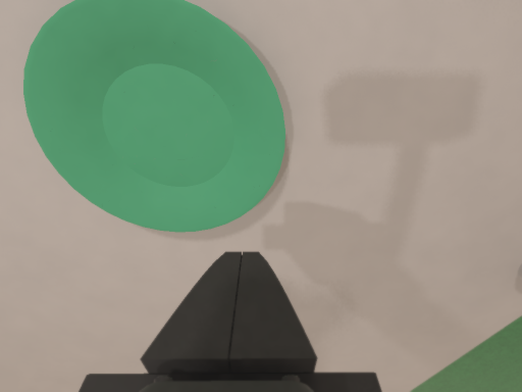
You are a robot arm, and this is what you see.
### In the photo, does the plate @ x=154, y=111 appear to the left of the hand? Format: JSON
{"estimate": true}

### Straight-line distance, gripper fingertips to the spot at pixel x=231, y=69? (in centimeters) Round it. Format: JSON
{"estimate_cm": 12}

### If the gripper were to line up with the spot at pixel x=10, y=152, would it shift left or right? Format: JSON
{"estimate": "left"}

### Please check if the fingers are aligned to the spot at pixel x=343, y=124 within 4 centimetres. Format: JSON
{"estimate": false}

